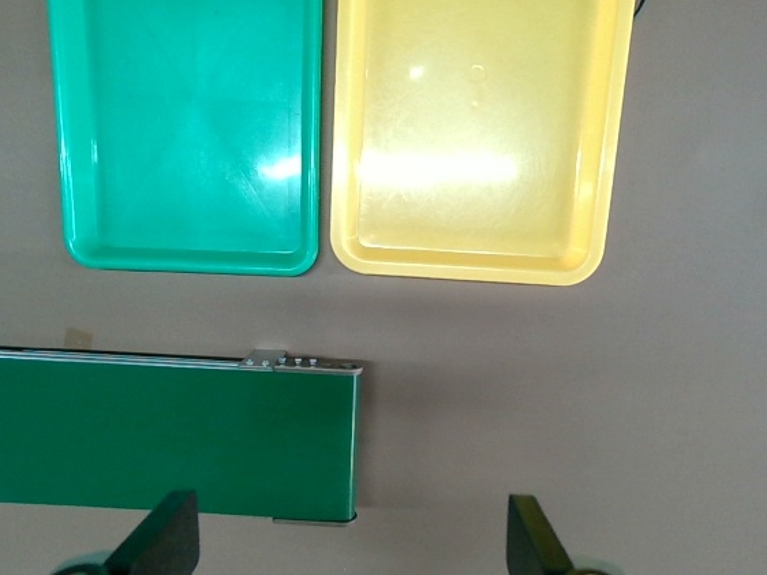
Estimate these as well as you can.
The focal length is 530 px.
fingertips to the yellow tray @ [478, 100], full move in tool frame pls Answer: It needs 98 millimetres to the right, 226 millimetres up and 374 millimetres forward.
